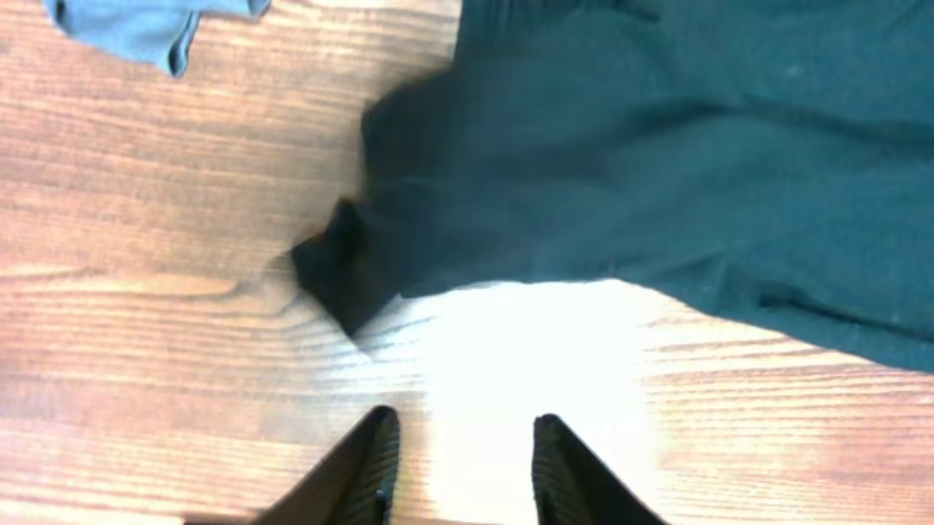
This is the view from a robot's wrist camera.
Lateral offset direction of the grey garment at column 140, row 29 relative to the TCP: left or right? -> Left
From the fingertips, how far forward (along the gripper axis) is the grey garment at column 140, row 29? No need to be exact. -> 17 cm
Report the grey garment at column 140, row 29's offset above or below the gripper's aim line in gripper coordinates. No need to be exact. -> Up: 7 cm
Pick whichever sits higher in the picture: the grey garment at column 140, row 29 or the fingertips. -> The grey garment at column 140, row 29
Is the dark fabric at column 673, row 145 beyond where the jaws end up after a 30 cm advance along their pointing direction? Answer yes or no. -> No
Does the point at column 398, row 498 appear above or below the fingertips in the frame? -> Below
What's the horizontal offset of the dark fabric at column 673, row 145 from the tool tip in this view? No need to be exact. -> Right: 11 cm
